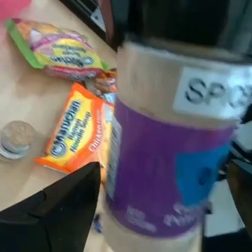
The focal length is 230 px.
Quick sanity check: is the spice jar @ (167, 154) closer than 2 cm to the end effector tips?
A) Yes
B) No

B) No

